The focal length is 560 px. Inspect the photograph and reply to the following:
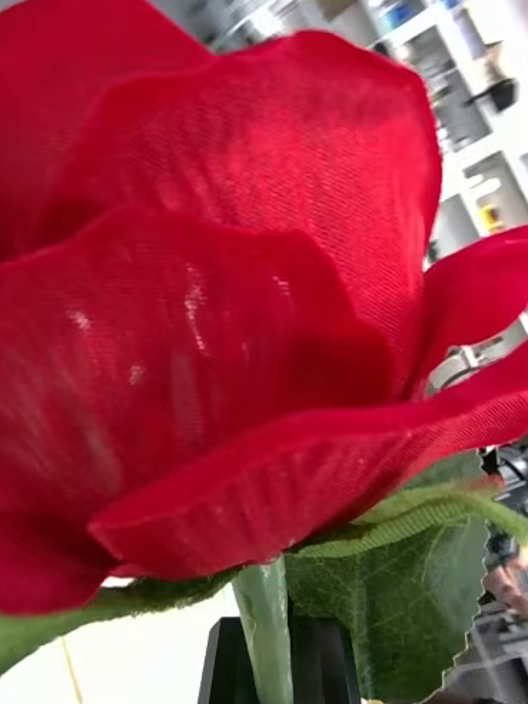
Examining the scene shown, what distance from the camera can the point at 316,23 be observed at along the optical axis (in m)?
5.993

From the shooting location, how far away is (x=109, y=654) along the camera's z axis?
43.7cm

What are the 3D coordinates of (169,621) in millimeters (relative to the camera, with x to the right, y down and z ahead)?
(-86, 245, 510)

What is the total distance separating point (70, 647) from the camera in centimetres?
41.0

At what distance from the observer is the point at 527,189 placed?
5.398 m

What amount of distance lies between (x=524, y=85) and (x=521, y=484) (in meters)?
6.083

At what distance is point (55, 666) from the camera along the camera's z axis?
1.294 feet

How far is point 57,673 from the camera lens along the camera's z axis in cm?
39.3

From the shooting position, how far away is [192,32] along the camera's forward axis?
466.1cm

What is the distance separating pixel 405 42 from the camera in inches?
223.77

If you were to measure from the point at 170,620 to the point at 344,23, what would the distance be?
663.6 cm

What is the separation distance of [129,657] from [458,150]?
5.987 meters

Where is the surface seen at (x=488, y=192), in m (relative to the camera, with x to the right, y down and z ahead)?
(2.255, -1.606, 5.542)

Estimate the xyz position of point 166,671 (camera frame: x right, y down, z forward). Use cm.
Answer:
(-8.4, 27.5, 48.1)

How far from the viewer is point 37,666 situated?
0.383 m
